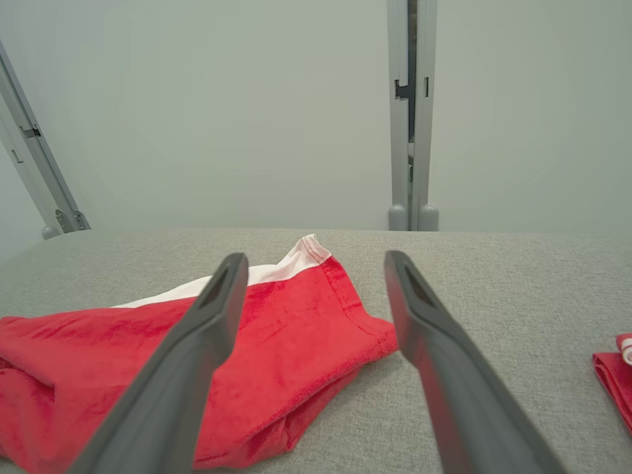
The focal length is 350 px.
1. Would you say pixel (x=454, y=365) sits under 150 mm away from the camera? Reply YES or NO.
YES
2. is pixel (x=314, y=194) closer than 1000 mm to the camera
Reply YES or NO.
YES
3. How far would I have to move to get from pixel (x=188, y=324) to pixel (x=358, y=279) in a straight line?
273 mm
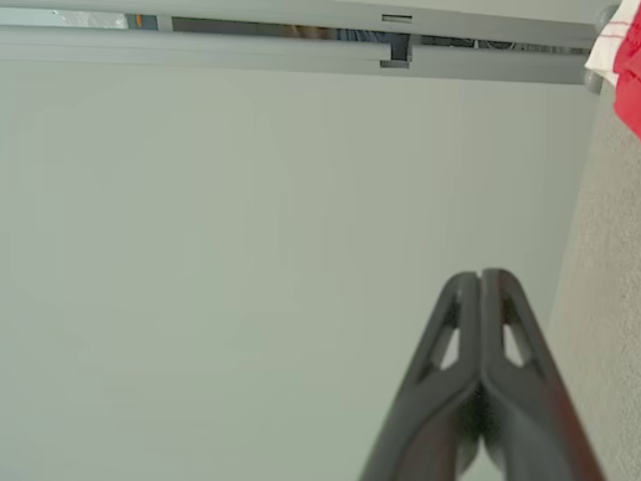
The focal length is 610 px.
4. Would you say pixel (x=245, y=233) sits under 2000 mm away from the camera? Reply YES or NO.
YES
5. is pixel (x=368, y=14) closer than 1600 mm to the camera
Reply YES or NO.
YES
6. How far would I have to move to get from pixel (x=492, y=51) to pixel (x=257, y=127) in a straight line?
310 mm
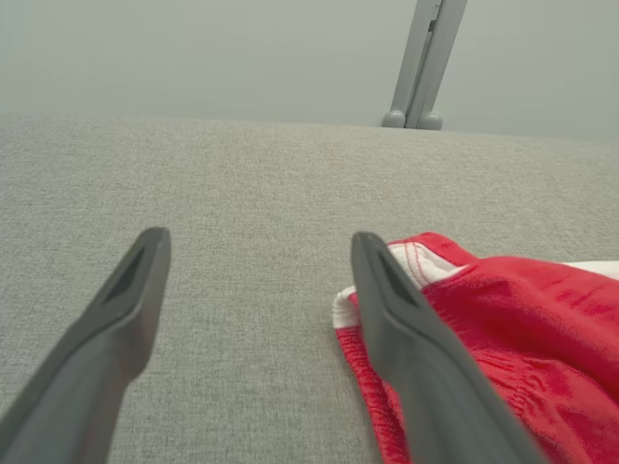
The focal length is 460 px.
7. Would you say pixel (x=85, y=408) sits under 41 mm away from the camera? Reply YES or NO.
NO
8. is pixel (x=478, y=178) closer than 300 mm to the camera
Reply YES or NO.
NO
9. How far would I have to move to get from pixel (x=478, y=178) to pixel (x=85, y=408) in a straight line?
366 mm
